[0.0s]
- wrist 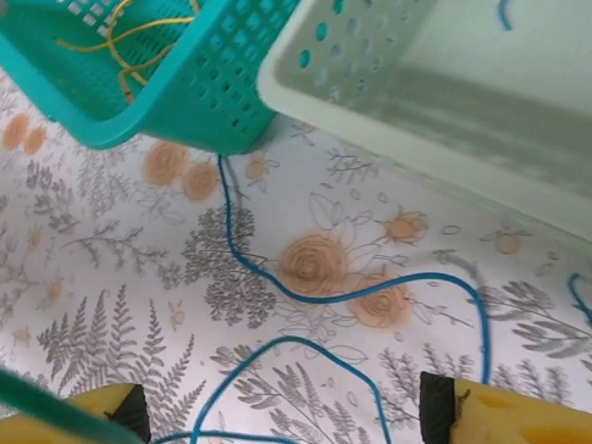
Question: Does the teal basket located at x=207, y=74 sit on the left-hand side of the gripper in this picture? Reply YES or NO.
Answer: YES

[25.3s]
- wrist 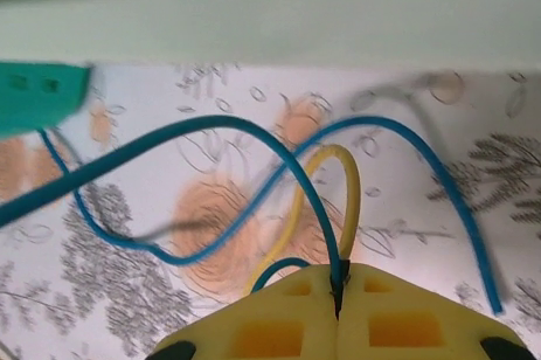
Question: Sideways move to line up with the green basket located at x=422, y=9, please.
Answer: Roughly 8 mm to the right.

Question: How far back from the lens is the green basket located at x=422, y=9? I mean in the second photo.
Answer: Its depth is about 45 mm.

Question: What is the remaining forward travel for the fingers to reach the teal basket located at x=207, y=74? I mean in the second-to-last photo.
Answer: 167 mm along the approach axis.

